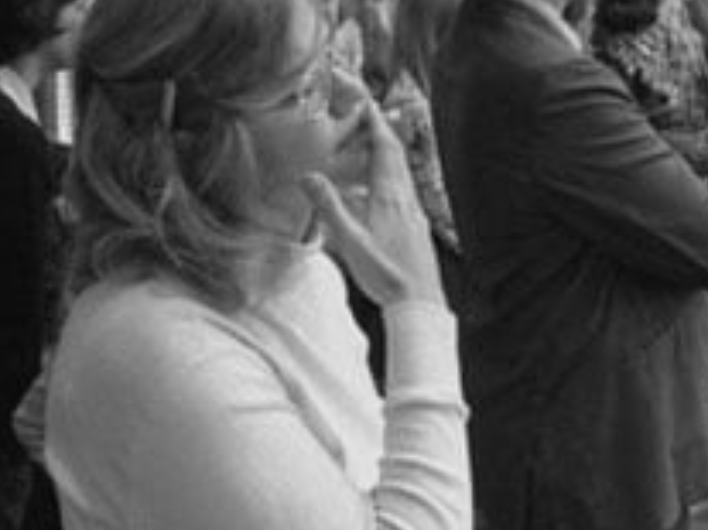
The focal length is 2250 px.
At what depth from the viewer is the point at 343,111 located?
4.58ft

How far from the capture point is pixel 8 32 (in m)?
2.66

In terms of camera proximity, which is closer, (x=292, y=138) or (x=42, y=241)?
(x=292, y=138)

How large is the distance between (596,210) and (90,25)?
0.93 m

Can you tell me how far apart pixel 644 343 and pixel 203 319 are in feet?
3.46

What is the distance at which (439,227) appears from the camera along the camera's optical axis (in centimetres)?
374

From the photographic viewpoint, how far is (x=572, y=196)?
2.22 metres

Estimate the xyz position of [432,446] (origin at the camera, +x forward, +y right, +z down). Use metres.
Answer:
(1.31, 0.05, 0.11)

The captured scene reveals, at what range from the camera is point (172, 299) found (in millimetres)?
1316

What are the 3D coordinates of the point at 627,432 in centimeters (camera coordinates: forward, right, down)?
(228, 28, 17)

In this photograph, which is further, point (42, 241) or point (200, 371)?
point (42, 241)

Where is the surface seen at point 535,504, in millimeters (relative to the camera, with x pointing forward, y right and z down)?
(2299, 185, 245)

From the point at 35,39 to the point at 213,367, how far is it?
1.46 m

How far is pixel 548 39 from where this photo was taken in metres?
2.30

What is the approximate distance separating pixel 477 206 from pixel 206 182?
1001 millimetres

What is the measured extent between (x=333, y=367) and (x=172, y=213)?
145 mm

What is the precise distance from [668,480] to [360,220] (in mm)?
1016

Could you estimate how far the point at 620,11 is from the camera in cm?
427

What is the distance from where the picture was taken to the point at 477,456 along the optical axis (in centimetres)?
234

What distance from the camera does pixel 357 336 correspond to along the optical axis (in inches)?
57.3
